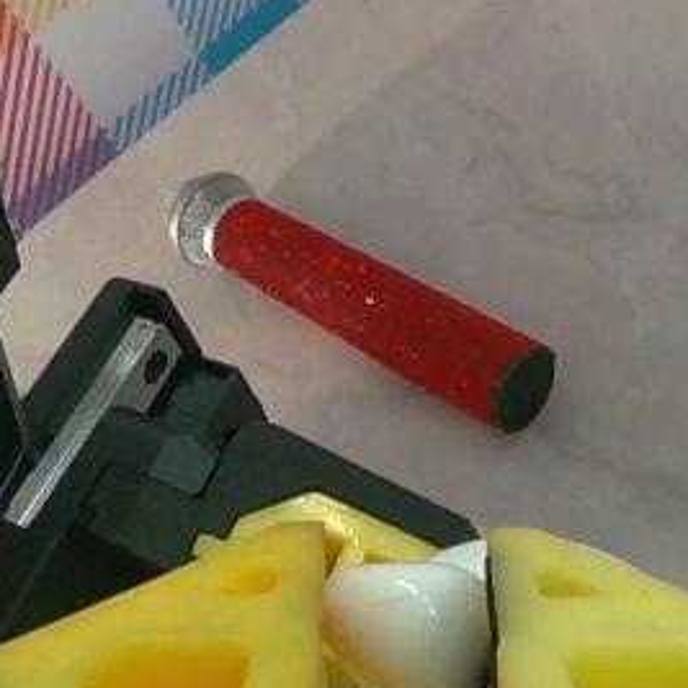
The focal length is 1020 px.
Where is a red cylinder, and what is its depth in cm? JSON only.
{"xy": [367, 323], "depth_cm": 43.6}
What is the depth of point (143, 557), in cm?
13.6
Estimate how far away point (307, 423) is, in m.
0.454
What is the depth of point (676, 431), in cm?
38.8
